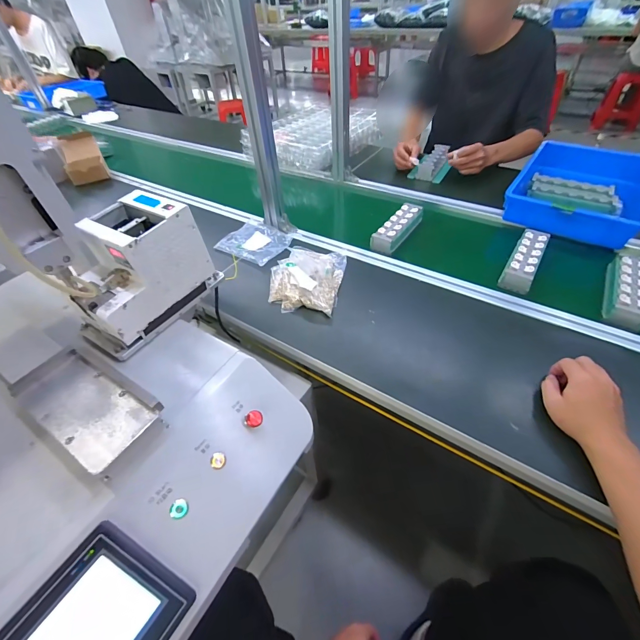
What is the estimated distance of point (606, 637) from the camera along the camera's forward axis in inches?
19.55

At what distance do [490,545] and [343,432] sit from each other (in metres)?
0.546

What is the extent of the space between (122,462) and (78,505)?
62 mm

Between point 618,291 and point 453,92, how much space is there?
1085 millimetres

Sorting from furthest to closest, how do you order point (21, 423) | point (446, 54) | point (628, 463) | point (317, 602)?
1. point (446, 54)
2. point (317, 602)
3. point (21, 423)
4. point (628, 463)

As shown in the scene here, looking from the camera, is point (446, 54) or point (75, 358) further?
point (446, 54)

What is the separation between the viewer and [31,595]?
334 mm

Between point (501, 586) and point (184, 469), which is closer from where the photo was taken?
point (184, 469)

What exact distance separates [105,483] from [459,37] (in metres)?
1.658

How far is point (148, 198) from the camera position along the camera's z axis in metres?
0.545

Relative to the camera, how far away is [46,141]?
1.190 metres

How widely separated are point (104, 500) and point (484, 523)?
1056 millimetres

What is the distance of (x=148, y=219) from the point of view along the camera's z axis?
1.753 ft

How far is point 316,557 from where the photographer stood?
1.040m

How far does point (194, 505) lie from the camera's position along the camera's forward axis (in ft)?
1.378

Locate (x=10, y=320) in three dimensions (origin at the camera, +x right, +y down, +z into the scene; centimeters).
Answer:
(-55.9, 0.0, 57.9)

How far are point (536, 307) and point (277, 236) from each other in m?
0.611

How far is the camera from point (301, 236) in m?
0.871

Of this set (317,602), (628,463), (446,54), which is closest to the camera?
(628,463)

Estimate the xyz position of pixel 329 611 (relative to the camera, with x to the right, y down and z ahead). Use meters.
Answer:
(0.029, 0.890, 0.978)

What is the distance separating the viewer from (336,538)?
1074mm

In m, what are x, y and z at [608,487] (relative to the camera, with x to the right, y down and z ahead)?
(0.360, 0.208, 0.400)

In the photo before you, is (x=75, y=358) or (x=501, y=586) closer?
(x=75, y=358)
